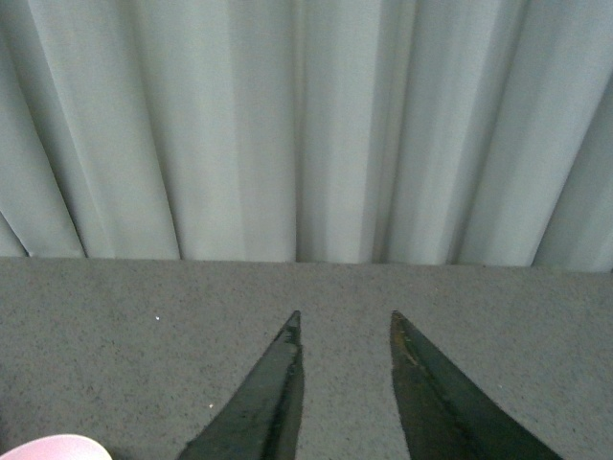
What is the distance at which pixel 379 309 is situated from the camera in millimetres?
486

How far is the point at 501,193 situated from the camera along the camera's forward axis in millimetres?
541

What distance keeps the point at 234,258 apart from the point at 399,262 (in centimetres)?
25.9

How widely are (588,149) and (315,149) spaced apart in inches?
14.80

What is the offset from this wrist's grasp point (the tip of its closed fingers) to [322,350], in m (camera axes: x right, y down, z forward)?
(0.009, 0.108, 0.329)

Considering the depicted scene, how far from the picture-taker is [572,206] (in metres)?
0.56

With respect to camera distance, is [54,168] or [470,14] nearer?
[470,14]

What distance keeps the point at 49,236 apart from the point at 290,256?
346mm

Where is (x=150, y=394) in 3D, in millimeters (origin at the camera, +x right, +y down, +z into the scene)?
(-158, 161, 382)

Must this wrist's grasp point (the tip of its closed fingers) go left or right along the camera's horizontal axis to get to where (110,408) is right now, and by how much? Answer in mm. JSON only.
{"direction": "left", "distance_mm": 200}

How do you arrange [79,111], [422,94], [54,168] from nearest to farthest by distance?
1. [79,111]
2. [422,94]
3. [54,168]

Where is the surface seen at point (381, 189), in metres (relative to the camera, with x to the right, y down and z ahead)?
(0.103, -0.063, 0.527)

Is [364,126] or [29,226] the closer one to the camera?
[364,126]

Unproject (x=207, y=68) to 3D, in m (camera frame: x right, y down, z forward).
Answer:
(-0.110, -0.184, 0.419)

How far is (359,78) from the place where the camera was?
16.71 inches

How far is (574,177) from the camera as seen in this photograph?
21.45 inches

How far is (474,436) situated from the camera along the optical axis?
2.41 inches

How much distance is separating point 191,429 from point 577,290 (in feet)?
1.70

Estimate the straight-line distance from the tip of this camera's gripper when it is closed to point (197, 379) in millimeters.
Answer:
345

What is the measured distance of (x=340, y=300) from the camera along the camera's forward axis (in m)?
0.50

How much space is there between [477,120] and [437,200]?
115mm

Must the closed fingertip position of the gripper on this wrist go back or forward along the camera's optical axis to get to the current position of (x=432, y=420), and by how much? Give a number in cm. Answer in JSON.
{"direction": "back", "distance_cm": 3.4}

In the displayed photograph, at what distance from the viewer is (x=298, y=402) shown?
7.0 centimetres

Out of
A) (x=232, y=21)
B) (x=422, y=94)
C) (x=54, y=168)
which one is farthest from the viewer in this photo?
(x=54, y=168)

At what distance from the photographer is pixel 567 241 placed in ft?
1.92

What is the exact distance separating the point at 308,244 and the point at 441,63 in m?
0.30

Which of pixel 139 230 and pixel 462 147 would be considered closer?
pixel 462 147
